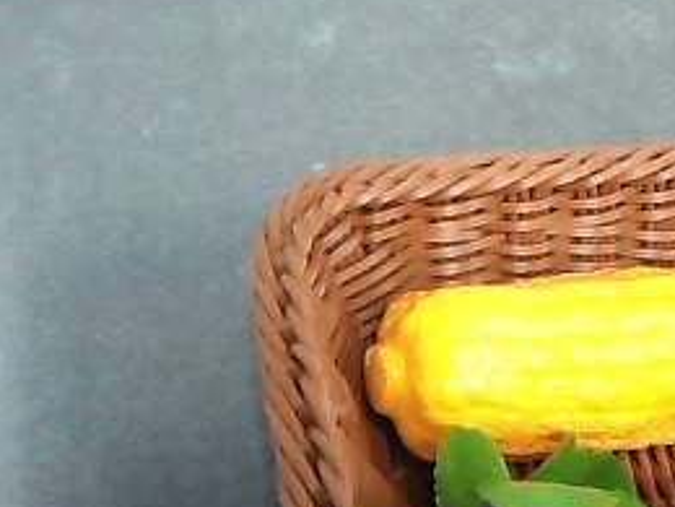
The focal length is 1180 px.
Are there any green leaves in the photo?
Yes, there are green leaves near the bottom of the photo.
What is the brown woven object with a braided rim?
A wicker basket
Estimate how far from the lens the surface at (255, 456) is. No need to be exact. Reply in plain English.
About 32 cm from the camera.
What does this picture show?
It shows the corner of a brown wicker basket on a grey surface, holding a long, bumpy yellow object with green leaves beside it.
